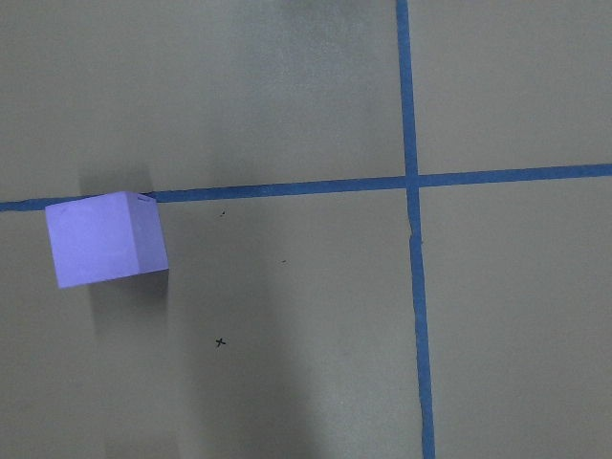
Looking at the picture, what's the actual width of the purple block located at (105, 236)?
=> 3.1 in.
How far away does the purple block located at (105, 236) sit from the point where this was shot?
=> 12.2 in.
